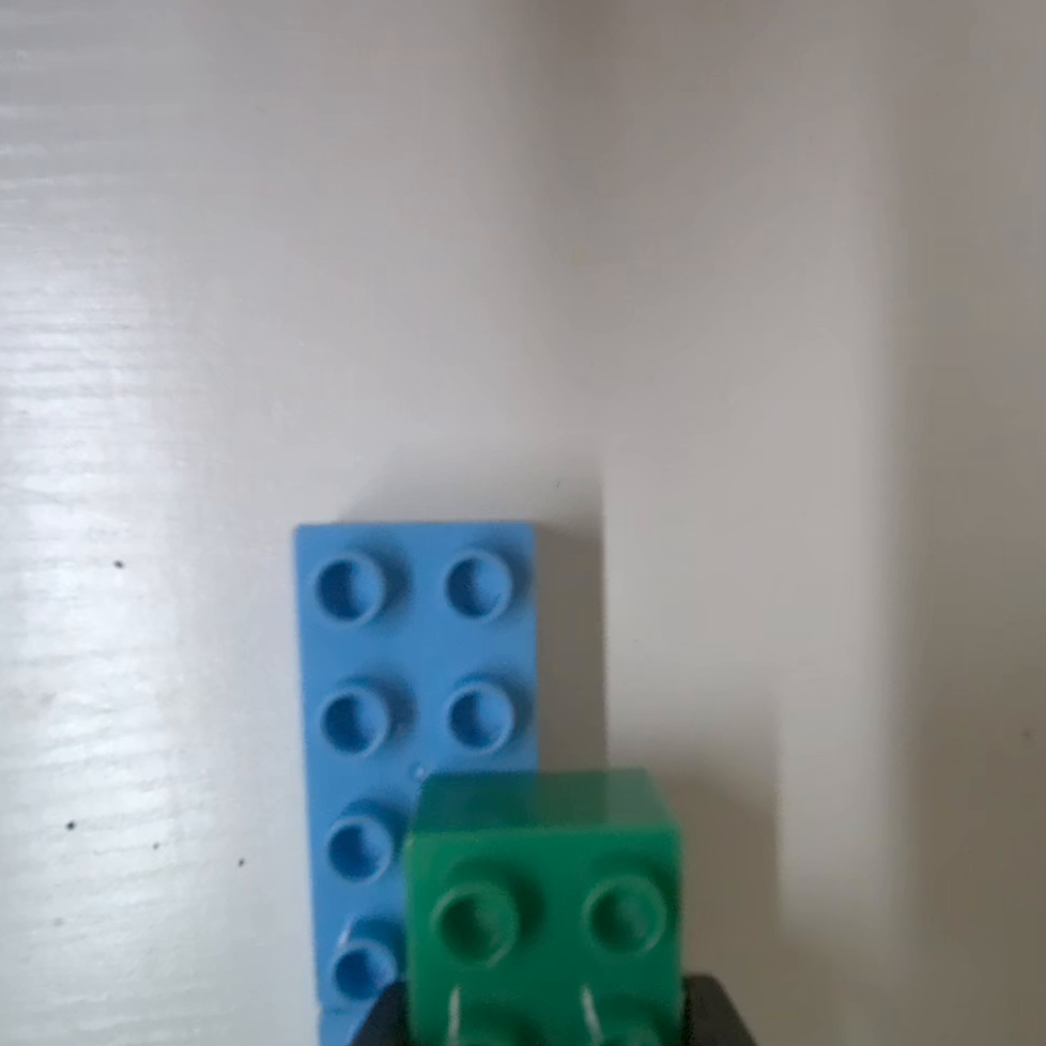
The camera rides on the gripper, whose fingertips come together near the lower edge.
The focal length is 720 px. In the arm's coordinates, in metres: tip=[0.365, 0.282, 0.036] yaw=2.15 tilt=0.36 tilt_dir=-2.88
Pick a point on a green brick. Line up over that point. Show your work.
Green brick: at (541, 878)
Going straight down, the gripper lands at: (531, 1035)
Gap right in the image ≈ -0.001 m
Gap up in the image ≈ 0.027 m
Image right, in the arm's axes = (cos(yaw), sin(yaw)) = (cos(2.15), sin(2.15)) = (-0.547, 0.837)
Image up, in the arm's axes = (-sin(yaw), cos(yaw)) = (-0.837, -0.547)
Move = gap right * image right + gap up * image up = -0.001 * (-0.547, 0.837) + 0.027 * (-0.837, -0.547) = (-0.022, -0.016) m
Target = tip + move = (0.365, 0.282) + (-0.022, -0.016) = (0.343, 0.266) m
Length of the move = sqrt((-0.022)^2 + (-0.016)^2) = 0.027 m
Lined up before the move (within 0.02 m)? 0.027 >= 0.02, so no
